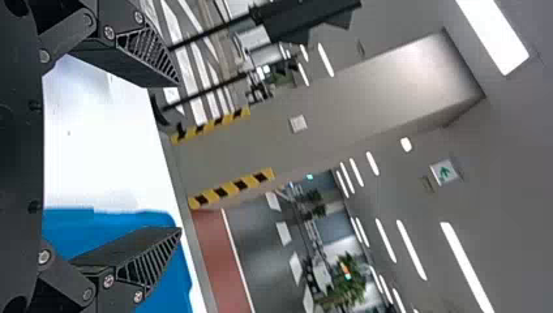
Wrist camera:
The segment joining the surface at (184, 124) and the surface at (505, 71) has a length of 3.00 m.
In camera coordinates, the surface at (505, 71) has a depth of 2.02 m.
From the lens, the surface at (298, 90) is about 2.61 m away.
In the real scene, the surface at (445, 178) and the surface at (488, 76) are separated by 1.28 m, point to point.
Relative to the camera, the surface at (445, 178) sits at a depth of 3.14 m.
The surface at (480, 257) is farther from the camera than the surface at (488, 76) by 1.23 m.
